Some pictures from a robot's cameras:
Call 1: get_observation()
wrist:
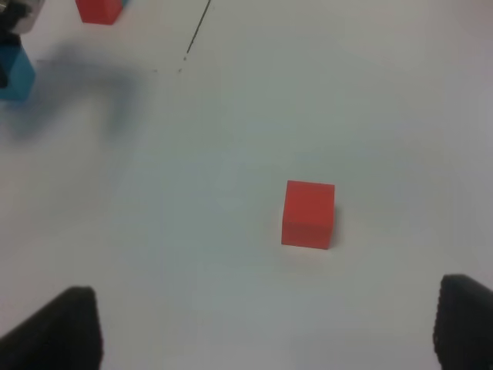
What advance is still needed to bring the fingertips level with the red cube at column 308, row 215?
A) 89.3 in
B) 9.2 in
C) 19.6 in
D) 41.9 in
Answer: B) 9.2 in
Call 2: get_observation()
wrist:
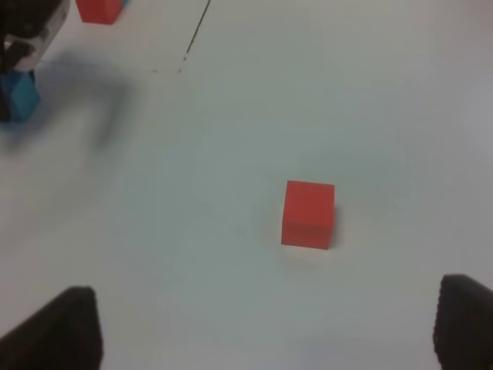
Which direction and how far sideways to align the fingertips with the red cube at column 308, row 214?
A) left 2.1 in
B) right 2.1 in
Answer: B) right 2.1 in
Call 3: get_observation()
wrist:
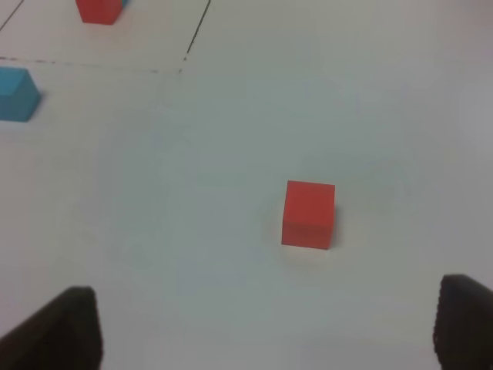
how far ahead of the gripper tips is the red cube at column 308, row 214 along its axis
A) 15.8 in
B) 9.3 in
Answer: B) 9.3 in
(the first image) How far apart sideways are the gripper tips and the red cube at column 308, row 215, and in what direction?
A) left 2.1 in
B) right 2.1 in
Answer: B) right 2.1 in
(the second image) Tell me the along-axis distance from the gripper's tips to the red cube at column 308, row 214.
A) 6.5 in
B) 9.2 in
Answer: B) 9.2 in
